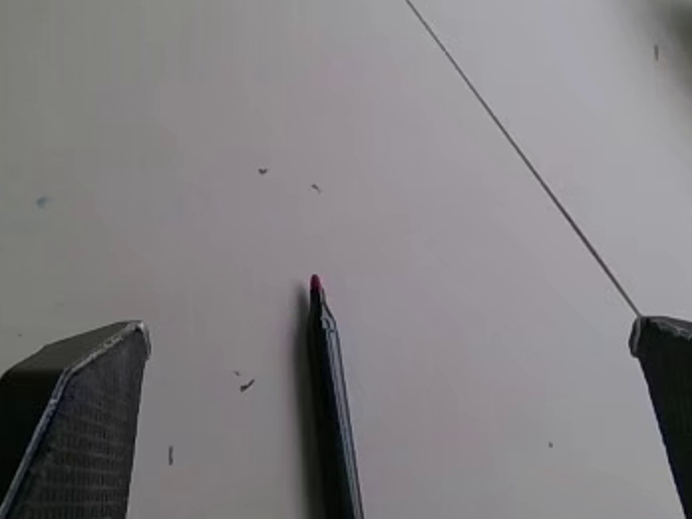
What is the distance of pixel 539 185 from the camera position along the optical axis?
355 mm

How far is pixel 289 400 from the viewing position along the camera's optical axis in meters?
0.243

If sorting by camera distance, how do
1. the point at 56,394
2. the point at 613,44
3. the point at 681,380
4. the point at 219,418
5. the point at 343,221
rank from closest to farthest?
the point at 56,394
the point at 681,380
the point at 219,418
the point at 343,221
the point at 613,44

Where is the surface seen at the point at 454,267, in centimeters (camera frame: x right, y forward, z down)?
(4.1, 30.8, 0.3)

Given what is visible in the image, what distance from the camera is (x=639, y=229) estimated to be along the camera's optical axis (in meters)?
0.363

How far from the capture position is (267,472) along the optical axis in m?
0.225

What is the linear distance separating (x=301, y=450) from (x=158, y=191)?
105 millimetres

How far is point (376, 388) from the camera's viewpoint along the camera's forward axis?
10.15 inches

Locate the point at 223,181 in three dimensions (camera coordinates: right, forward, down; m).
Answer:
(-0.045, 0.288, -0.028)

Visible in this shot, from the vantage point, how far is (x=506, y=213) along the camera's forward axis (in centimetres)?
33.7

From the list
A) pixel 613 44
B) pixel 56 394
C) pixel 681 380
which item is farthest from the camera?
pixel 613 44

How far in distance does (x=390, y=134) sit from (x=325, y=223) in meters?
0.064

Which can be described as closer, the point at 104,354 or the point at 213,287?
the point at 104,354

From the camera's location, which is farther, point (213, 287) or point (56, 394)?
point (213, 287)

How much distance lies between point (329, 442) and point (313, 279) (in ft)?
0.202

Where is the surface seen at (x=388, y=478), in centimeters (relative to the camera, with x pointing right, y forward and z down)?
(1.3, 23.9, 6.7)

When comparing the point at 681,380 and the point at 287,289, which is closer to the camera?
the point at 681,380

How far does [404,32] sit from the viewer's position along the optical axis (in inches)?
15.04

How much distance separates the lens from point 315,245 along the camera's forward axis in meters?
0.286

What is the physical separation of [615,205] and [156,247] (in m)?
0.214

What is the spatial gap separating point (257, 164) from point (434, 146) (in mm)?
85

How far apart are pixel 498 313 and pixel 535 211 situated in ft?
0.207

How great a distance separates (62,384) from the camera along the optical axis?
7.0 cm
